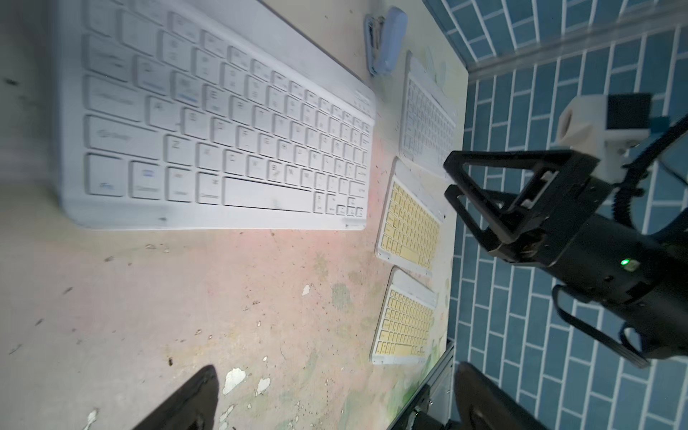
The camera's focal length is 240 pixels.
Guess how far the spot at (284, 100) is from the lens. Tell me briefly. 189 millimeters, roughly.
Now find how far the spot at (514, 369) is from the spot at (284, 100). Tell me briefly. ~816 millimeters
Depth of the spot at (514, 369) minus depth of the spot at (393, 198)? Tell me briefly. 266 millimeters, approximately.
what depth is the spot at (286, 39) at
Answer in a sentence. I'd say 187 millimeters.
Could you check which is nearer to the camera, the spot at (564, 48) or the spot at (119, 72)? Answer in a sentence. It looks like the spot at (119, 72) is nearer.
